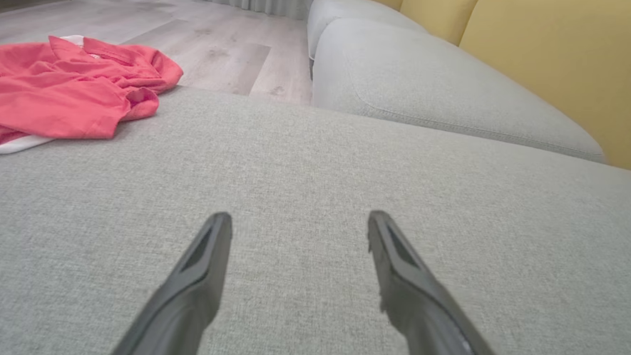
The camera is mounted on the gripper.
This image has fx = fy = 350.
Which sits closer to the camera, pixel <70, 226> or pixel <192, 11>, in this frame?

pixel <70, 226>

Please report the distance between the lens and pixel <408, 8>. Give it in millimetres.

about 2443 mm

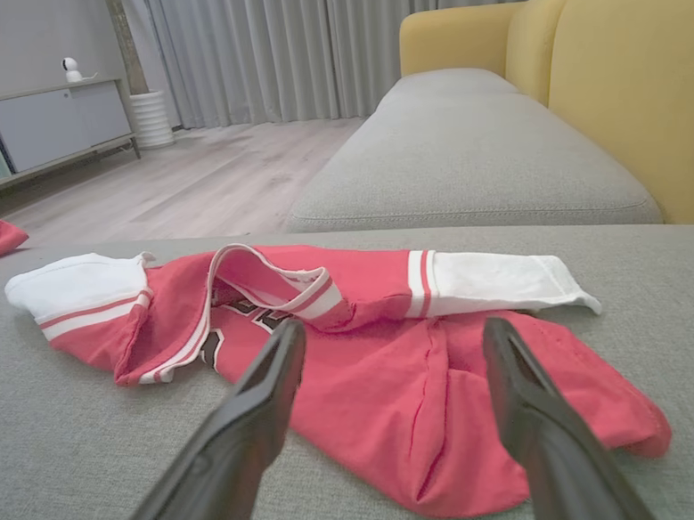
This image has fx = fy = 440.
Which sits closer to the camera, pixel <36, 308> or pixel <126, 13>, in this frame?

pixel <36, 308>

Please report the distance between the lens and pixel <630, 207>. Give it in millimetres.

about 561 mm

